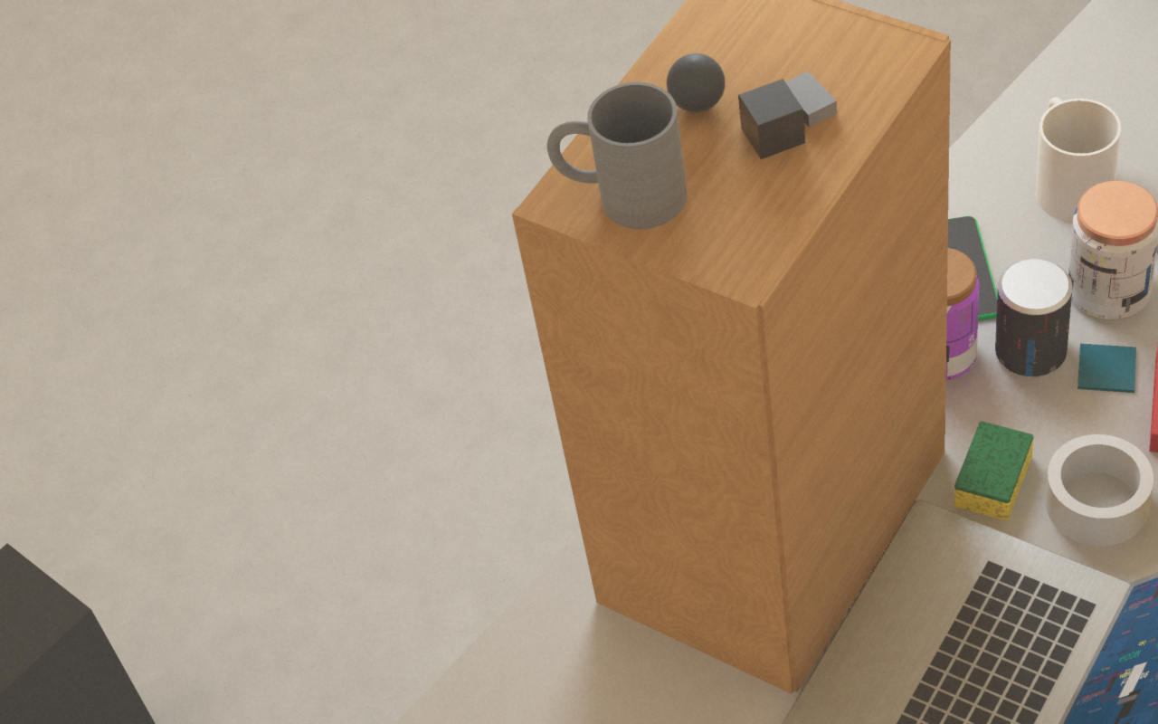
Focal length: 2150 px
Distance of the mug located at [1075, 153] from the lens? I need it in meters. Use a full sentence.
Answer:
The estimated depth of the mug located at [1075, 153] from the camera is 2.29 m.
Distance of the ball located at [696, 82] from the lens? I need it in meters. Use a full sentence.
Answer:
The estimated depth of the ball located at [696, 82] from the camera is 1.70 m.
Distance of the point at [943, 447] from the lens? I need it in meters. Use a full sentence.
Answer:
The estimated depth of the point at [943, 447] from the camera is 2.18 m.
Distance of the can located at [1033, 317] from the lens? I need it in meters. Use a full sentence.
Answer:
The estimated depth of the can located at [1033, 317] from the camera is 2.16 m.
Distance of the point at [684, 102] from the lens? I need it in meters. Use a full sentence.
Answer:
The estimated depth of the point at [684, 102] from the camera is 1.71 m.
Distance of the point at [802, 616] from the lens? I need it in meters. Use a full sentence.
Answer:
The estimated depth of the point at [802, 616] from the camera is 1.97 m.
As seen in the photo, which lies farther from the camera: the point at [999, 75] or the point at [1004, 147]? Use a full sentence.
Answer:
When the point at [999, 75] and the point at [1004, 147] are compared by camera distance, the farther is the point at [999, 75].
